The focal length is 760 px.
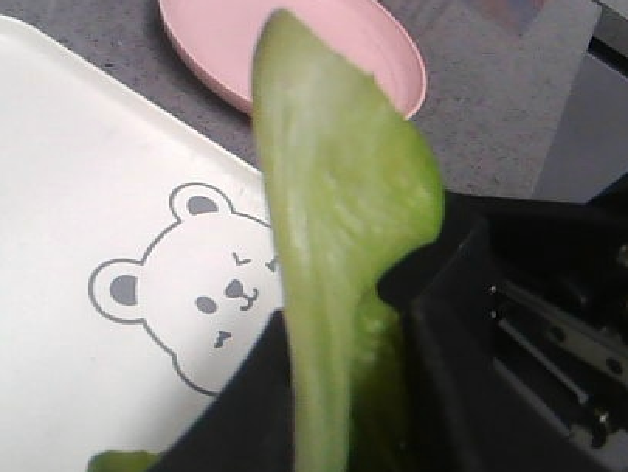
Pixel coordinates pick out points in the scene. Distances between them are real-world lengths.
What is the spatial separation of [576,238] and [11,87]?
0.34m

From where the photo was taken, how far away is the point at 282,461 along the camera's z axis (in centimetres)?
8.3

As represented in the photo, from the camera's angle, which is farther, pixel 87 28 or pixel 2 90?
pixel 87 28

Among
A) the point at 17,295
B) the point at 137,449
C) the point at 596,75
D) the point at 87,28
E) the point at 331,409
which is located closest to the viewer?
the point at 331,409

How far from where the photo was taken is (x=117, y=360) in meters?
0.35

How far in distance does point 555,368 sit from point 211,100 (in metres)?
0.33

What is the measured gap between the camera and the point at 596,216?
0.574 ft

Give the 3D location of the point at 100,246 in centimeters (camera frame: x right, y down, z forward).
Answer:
(-10.3, 0.4, 37.9)

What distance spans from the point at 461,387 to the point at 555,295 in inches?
4.17

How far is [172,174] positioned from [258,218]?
5.2 centimetres

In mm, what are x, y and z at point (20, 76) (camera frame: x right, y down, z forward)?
(-161, -88, 426)

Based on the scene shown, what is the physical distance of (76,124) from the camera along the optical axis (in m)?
0.42

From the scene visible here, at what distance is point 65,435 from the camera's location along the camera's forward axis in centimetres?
31.8

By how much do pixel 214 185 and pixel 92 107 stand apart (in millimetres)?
81

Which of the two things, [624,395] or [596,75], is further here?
[596,75]

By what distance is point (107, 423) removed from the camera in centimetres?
32.7

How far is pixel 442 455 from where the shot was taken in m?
0.09

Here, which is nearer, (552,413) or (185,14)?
(552,413)

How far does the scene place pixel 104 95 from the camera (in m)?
0.44

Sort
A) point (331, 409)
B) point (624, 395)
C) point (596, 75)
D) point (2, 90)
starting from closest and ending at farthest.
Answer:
1. point (331, 409)
2. point (624, 395)
3. point (2, 90)
4. point (596, 75)

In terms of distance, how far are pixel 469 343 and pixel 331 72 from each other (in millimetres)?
42

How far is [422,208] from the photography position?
114 mm

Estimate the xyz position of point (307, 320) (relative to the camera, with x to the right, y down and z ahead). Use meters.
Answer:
(-0.001, 0.011, 0.102)
